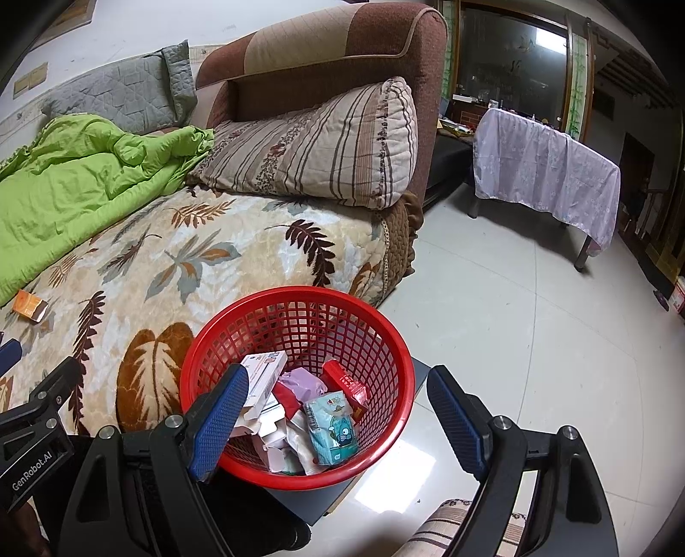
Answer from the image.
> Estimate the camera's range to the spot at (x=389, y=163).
16.2 in
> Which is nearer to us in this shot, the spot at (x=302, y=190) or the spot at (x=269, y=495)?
The spot at (x=269, y=495)
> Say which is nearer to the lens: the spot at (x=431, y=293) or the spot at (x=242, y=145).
The spot at (x=242, y=145)
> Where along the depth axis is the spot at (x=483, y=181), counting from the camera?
52.5 in
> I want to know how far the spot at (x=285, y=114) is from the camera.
26.5 in
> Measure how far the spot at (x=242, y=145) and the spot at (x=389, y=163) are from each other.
16.9 in
